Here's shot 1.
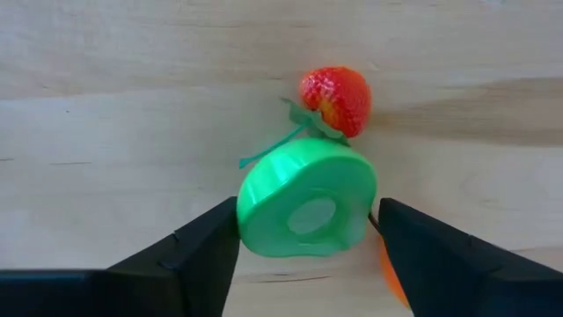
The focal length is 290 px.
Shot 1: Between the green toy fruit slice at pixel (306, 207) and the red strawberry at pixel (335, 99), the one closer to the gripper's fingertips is the green toy fruit slice.
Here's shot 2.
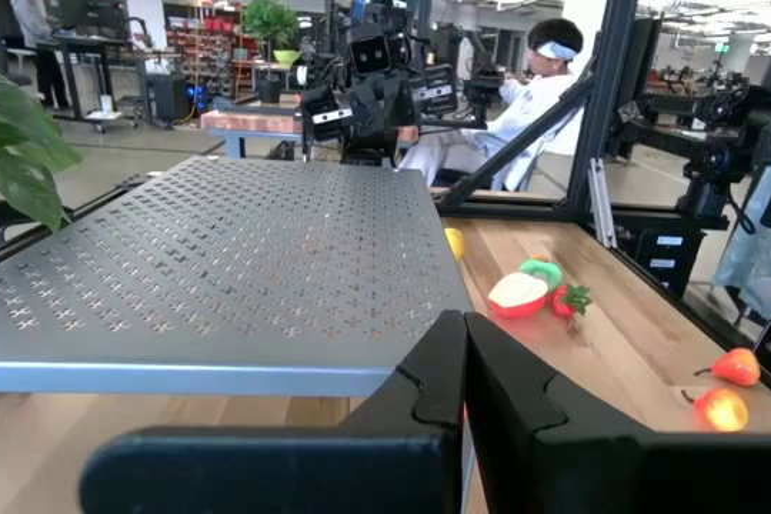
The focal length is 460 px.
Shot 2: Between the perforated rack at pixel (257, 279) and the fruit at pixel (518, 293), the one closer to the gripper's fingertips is the perforated rack.
